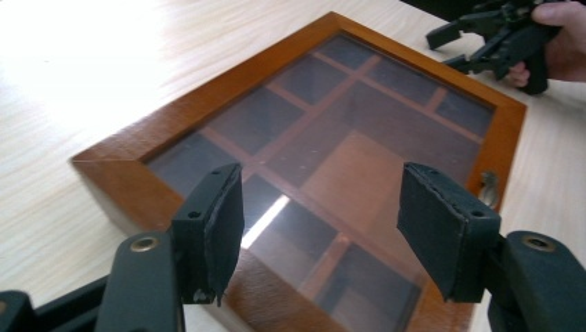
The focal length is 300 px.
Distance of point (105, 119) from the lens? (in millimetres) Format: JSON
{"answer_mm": 247}
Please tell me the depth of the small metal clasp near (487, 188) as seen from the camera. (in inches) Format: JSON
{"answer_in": 7.1}
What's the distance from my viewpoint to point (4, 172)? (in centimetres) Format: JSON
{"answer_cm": 20.7}
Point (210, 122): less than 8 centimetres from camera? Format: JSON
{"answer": false}
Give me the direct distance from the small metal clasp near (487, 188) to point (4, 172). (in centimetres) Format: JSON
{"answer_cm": 31.8}
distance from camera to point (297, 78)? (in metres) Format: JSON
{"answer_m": 0.235}
